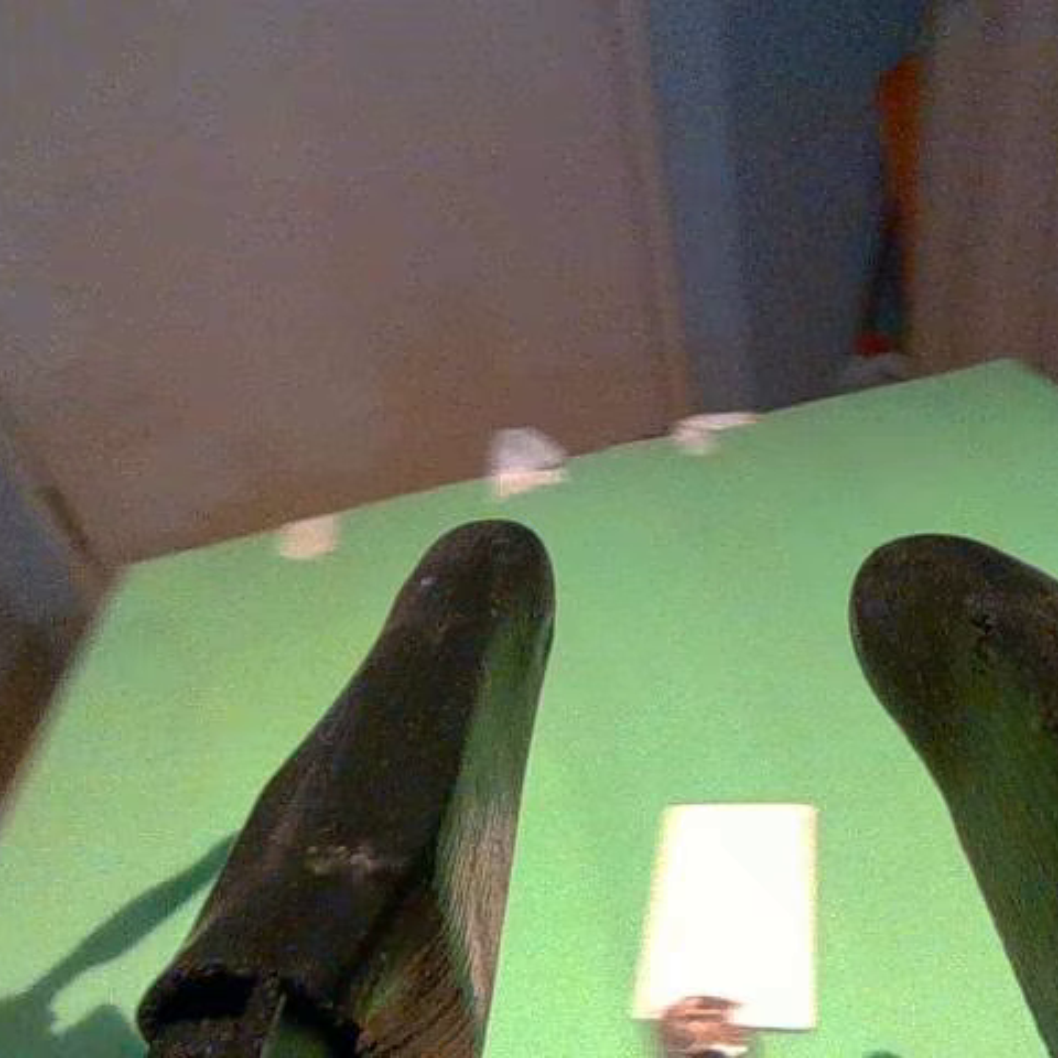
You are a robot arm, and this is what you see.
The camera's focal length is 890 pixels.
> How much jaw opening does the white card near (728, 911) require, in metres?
0.054 m
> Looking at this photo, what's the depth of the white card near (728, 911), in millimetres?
278 mm
